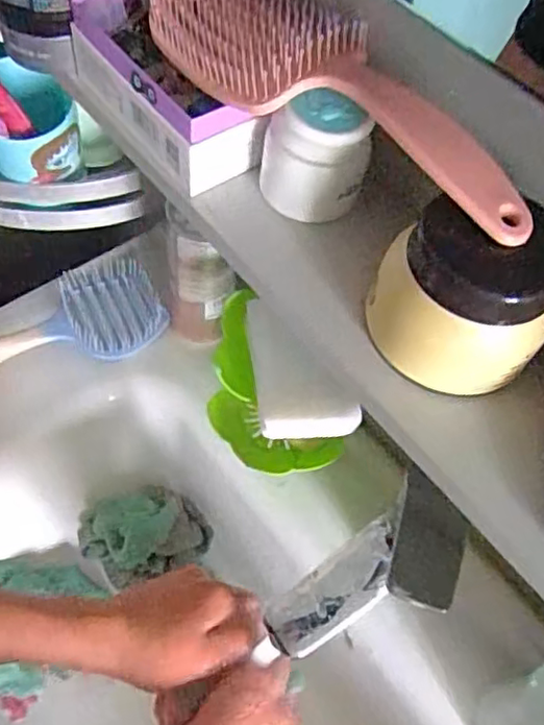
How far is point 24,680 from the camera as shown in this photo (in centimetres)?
55.3

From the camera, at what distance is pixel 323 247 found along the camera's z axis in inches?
14.29

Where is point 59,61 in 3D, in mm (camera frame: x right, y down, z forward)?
(-130, -184, 399)

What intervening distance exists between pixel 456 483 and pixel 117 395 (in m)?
0.37

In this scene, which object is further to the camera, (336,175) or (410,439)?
(336,175)

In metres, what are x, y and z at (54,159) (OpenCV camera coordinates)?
(-0.174, -0.162, 0.523)

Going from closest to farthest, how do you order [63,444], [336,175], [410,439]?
[410,439] < [336,175] < [63,444]

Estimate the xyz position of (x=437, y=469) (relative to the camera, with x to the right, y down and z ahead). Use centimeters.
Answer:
(7.4, 4.8, 30.7)

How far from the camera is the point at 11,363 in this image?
1.884ft

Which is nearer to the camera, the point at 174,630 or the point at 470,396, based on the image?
the point at 470,396

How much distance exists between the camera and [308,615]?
1.371 ft

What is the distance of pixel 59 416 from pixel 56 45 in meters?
0.31

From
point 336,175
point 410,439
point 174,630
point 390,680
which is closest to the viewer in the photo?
point 410,439

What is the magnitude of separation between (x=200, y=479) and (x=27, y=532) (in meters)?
0.16

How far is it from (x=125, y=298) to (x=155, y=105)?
29.5 cm

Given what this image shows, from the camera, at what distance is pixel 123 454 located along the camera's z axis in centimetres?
60.9

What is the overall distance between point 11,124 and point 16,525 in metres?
0.34

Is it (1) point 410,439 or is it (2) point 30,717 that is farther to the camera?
(2) point 30,717

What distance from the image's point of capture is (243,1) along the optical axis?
33.2cm

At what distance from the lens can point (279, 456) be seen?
0.53 metres

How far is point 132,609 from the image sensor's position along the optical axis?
1.435 feet

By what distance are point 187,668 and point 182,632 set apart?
21mm

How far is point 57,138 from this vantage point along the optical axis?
0.51 metres
